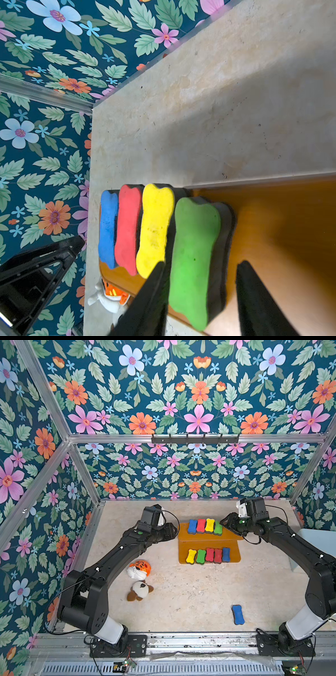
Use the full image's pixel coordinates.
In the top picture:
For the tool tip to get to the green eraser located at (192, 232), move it 0.3 centimetres left, 0.0 centimetres up and 2.3 centimetres forward.
